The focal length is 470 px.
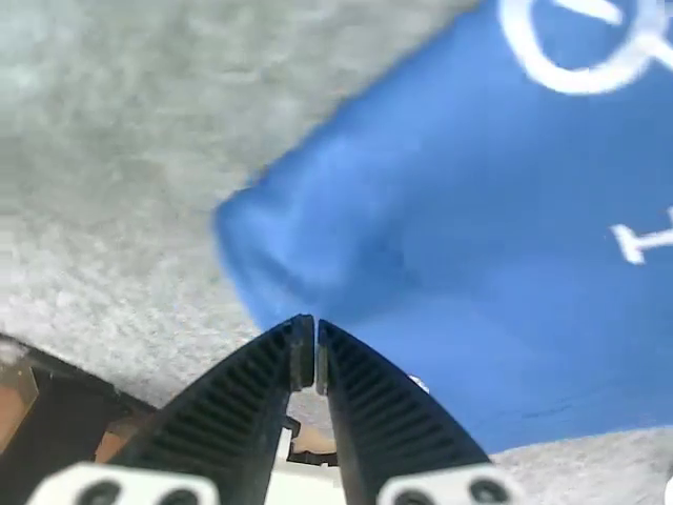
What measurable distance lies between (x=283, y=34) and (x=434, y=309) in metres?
0.110

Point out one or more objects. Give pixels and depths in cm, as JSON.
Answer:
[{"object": "white-lettered blue shirt", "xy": [474, 264], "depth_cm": 16.6}]

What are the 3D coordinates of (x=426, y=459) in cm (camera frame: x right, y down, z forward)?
(1.4, 3.6, 8.3)

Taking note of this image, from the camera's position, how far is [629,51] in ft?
0.379

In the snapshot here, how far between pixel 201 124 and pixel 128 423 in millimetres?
185

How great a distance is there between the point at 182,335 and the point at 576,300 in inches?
6.35

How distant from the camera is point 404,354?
19.3 cm

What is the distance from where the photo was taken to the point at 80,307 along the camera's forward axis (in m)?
0.202

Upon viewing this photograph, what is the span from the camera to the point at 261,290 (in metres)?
0.186

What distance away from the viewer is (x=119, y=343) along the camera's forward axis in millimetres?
217

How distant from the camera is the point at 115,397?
24.3 cm

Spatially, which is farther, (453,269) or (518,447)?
(518,447)

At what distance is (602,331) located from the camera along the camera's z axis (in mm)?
178

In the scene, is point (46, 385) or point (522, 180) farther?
point (46, 385)

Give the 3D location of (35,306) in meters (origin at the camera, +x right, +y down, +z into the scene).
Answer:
(-0.133, 0.023, 0.204)

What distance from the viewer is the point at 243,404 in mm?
98

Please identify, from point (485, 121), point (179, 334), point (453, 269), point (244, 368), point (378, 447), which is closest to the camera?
point (378, 447)

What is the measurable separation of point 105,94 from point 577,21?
0.422 ft
